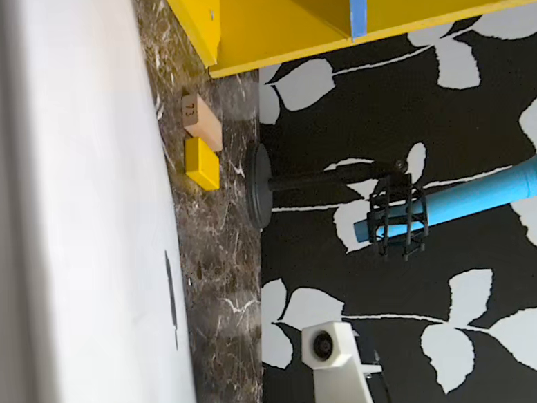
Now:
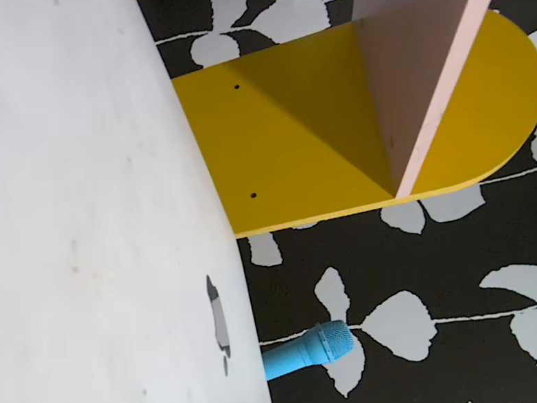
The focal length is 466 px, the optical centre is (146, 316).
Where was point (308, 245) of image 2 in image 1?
[516, 62]
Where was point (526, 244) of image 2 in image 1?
out of view
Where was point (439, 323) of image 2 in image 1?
out of view
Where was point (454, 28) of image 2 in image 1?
out of view
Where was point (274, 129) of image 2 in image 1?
out of view
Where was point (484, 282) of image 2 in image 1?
out of view
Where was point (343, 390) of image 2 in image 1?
out of view
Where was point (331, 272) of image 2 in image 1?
out of view
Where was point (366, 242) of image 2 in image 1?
out of view
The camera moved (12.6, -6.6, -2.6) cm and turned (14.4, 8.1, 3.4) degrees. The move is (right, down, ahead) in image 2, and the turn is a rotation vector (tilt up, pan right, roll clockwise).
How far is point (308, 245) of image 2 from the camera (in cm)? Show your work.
Match in image 1: (516, 62)
Lens distortion: small, but non-square pixels can throw off triangulation
Depth ~ 81.9 cm
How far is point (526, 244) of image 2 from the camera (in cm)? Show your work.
Match in image 1: out of view, so can't triangulate
Depth ~ 71.4 cm
